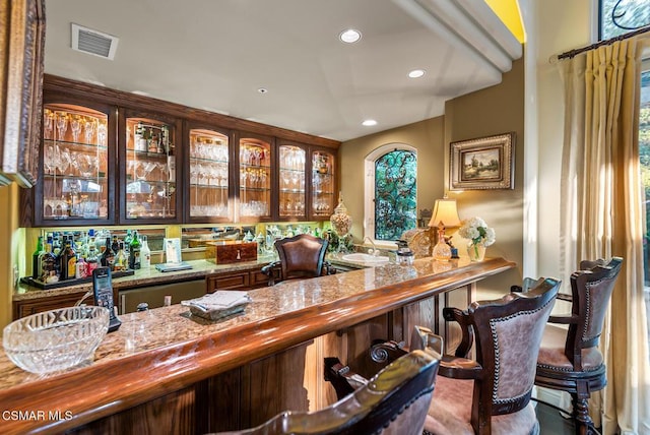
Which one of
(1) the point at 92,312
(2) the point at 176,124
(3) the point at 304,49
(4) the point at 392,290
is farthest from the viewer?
(2) the point at 176,124

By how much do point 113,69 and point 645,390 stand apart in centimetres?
450

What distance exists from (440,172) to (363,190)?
1.20m

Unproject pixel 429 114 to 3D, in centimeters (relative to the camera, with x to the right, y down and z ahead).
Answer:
(117, -116, 339)

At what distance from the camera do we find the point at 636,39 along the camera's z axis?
2.10 metres

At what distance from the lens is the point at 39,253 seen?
2.48 m

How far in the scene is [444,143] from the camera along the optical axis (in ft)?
10.8

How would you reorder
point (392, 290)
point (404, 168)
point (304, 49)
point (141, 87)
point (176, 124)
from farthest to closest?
1. point (404, 168)
2. point (176, 124)
3. point (141, 87)
4. point (304, 49)
5. point (392, 290)

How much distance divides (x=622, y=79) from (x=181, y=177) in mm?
3768

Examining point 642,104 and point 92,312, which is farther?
point 642,104

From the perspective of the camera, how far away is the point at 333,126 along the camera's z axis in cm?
384

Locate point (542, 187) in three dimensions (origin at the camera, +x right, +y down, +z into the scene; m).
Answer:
(1.90, -0.26, 2.64)

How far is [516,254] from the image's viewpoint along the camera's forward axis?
2.56 meters

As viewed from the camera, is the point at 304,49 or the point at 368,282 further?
the point at 304,49

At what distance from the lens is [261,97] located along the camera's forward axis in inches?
112

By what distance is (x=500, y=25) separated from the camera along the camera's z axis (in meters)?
2.20

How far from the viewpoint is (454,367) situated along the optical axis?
1147 mm

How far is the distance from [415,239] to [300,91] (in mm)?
1783

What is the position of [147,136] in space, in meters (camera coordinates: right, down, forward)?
(-1.74, -0.79, 2.96)

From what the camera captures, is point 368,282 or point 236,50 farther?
point 236,50

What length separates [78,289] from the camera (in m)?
2.32

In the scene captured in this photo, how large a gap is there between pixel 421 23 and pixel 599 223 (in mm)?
1936

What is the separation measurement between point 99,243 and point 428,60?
130 inches
